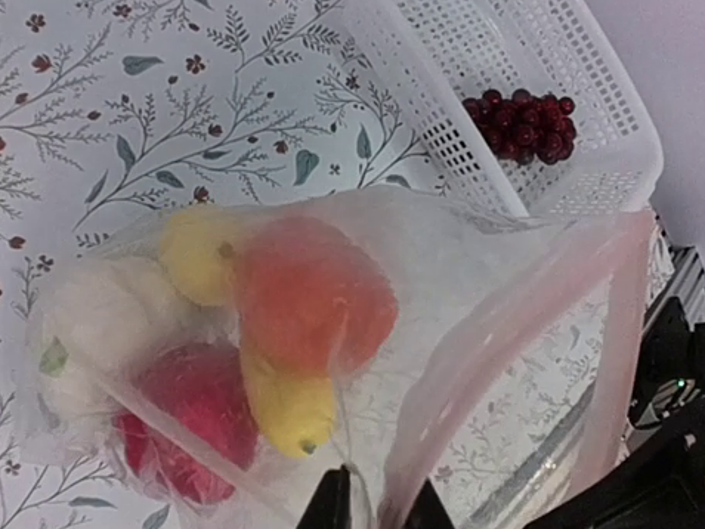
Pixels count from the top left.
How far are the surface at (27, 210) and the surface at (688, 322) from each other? Best guess: 0.803 meters.
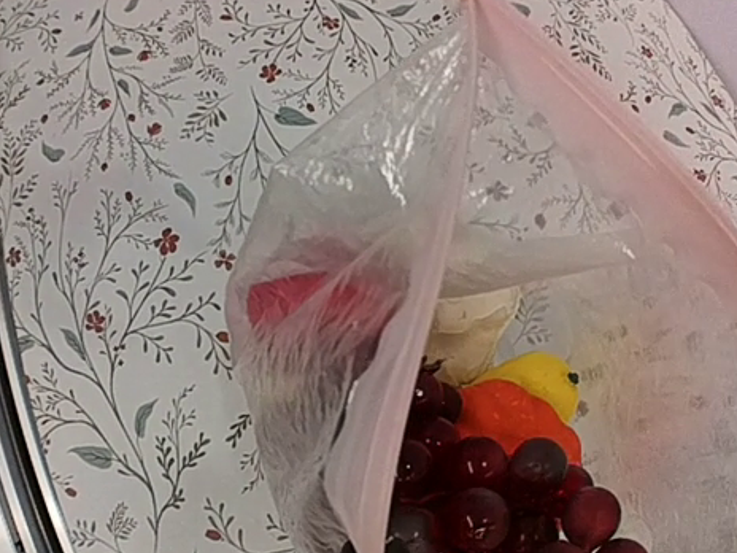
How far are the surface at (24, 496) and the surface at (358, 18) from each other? Best guess: 0.470 meters.
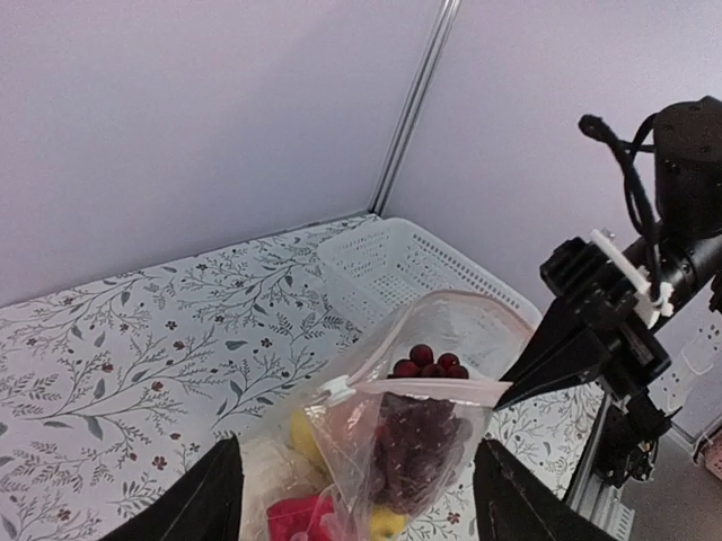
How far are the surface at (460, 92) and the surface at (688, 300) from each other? Best guess: 0.748 meters.
